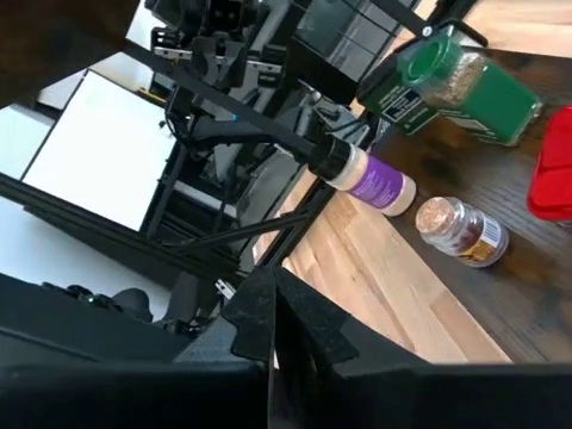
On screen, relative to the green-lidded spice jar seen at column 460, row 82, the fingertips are lower.
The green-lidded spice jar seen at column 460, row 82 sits 42 centimeters from the gripper's fingertips.
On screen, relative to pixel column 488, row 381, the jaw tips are higher.
